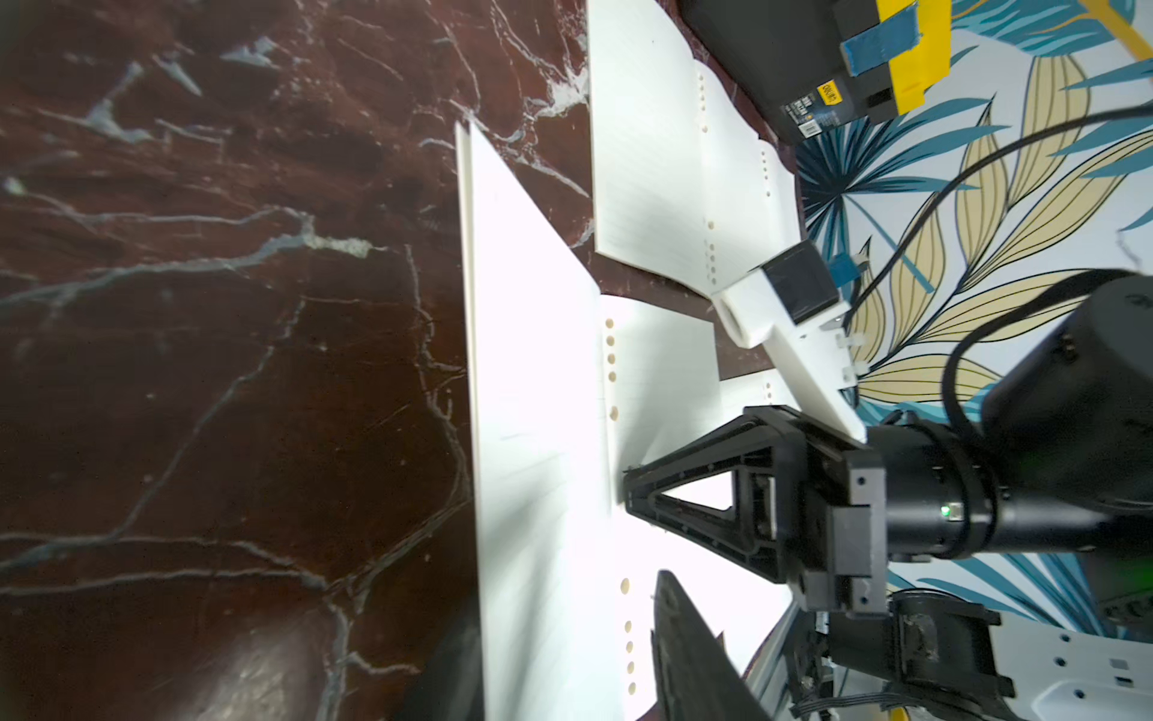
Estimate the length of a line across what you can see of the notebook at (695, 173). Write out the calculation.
Physical span ≈ 20.8 cm
Edge pixels: (692, 54), (700, 293)
Span in the image = √((700 − 692)² + (293 − 54)²) = 239 px
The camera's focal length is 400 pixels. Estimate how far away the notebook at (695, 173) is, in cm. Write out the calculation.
Distance from the camera = focal length × physical span / span in the image = 400 × 20.8 / 239 = 34.8 cm
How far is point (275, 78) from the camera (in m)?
0.126
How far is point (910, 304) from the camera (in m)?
0.616
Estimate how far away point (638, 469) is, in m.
0.221
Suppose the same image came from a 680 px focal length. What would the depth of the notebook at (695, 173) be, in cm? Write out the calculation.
Distance from the camera = focal length × physical span / span in the image = 680 × 20.8 / 239 = 59.2 cm
